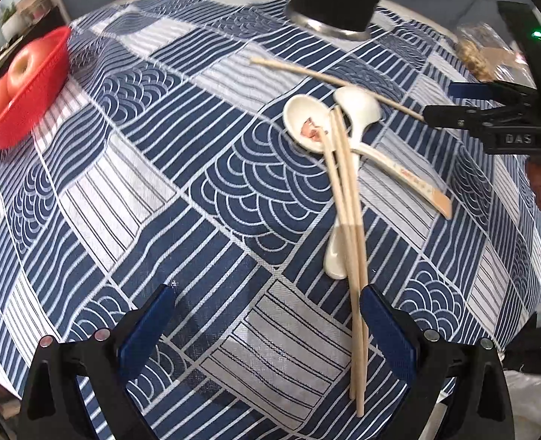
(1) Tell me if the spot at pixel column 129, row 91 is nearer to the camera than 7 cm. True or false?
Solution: false
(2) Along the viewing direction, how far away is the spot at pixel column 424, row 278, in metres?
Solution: 0.134 m
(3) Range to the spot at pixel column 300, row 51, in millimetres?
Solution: 179 mm
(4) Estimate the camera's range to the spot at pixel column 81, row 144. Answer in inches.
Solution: 5.2 in
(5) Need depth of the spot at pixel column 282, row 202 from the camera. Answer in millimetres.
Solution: 136 mm
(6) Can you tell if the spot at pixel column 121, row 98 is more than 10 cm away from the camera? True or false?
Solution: true
